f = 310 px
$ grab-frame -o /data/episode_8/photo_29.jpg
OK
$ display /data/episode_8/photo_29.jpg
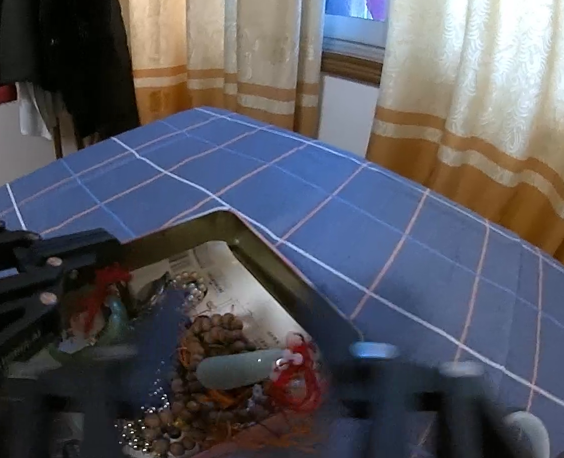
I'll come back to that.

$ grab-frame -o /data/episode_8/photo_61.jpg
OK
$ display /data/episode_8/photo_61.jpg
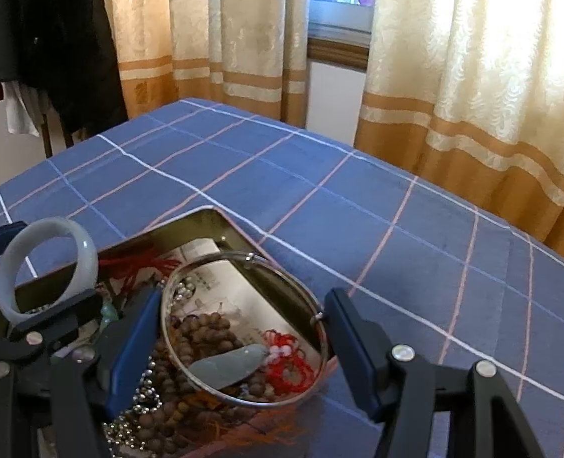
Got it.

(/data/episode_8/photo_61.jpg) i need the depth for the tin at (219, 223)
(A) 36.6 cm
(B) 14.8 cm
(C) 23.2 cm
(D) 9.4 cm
(C) 23.2 cm
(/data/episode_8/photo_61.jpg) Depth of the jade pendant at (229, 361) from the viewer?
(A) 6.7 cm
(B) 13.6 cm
(B) 13.6 cm
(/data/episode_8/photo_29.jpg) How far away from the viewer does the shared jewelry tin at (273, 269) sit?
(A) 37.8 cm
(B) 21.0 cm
(B) 21.0 cm
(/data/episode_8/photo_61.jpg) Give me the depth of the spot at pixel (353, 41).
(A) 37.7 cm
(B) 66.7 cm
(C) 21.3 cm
(B) 66.7 cm
